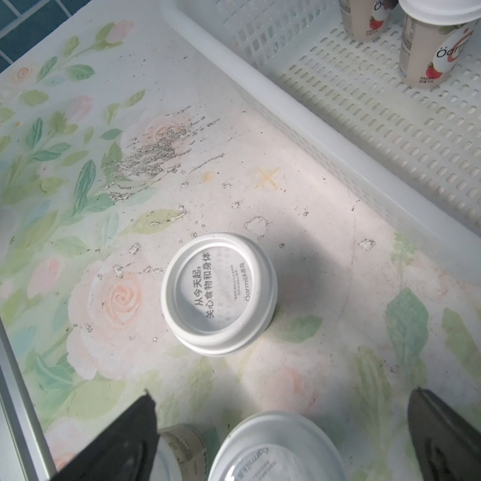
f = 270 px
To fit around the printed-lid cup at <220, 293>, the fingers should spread 6.9 cm.
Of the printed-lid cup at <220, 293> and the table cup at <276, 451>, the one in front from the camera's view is the table cup.
